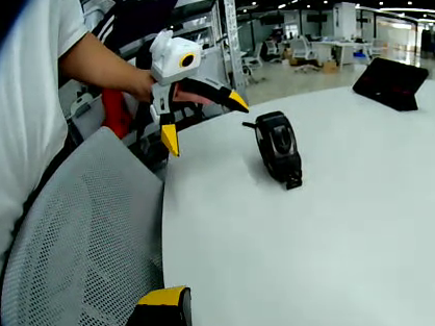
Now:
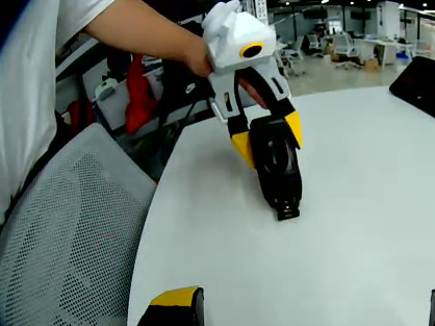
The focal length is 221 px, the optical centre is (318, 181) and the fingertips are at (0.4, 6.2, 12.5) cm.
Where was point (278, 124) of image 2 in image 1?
[280, 118]
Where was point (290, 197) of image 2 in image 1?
[294, 171]
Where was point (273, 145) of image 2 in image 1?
[281, 131]
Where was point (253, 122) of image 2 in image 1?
[259, 117]
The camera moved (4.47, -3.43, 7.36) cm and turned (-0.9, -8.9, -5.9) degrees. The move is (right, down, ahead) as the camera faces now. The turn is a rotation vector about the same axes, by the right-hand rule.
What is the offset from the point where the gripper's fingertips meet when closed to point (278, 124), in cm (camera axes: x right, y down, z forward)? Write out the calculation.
Match in image 1: (280, 118)
Lens distortion: small
Without the rotation = (280, 118) rotated by (0.9, 8.9, 5.9) degrees = (321, 113)
Parallax in x = 321 - 278 = 43 px
Pixels from centre = 321 - 318 = 3 px
Depth = (focal length × move right - pixels from centre × move ahead) / parallax = (221 × 4.47 - 3 × 7.36) / 43 = (987.87 - 22.08) / 43 = 965.79 / 43 = 22.5 cm
Right of the camera ≈ -4.2 cm
Down from the camera ≈ -6.0 cm
From the fingertips = (right, down, depth) - fingertips = (-4.2, -6.0, 22.5) - (0.4, 6.2, 12.5) = (-4.6, -12.2, 10.0) cm
If I closed now, would that point be between the fingertips? no
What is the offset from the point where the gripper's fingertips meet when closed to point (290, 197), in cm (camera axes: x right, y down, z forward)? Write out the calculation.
Match in image 1: (294, 171)
Lens distortion: small
Without the rotation = (294, 171) rotated by (0.9, 8.9, 5.9) degrees = (330, 167)
Parallax in x = 330 - 290 = 40 px
Pixels from centre = 330 - 318 = 12 px
Depth = (focal length × move right - pixels from centre × move ahead) / parallax = (221 × 4.47 - 12 × 7.36) / 40 = (987.87 - 88.32) / 40 = 899.55 / 40 = 22.5 cm
Right of the camera = (x - centre x) × depth / focal length = (290 - 318) × 22.5 / 221 = -2.9 cm
Down from the camera = (y - centre y) × depth / focal length = (197 - 181) × 22.5 / 221 = 1.6 cm
From the fingertips = (right, down, depth) - fingertips = (-2.9, 1.6, 22.5) - (0.4, 6.2, 12.5) = (-3.3, -4.6, 10.0) cm
If I closed now, would that point be between the fingertips? no
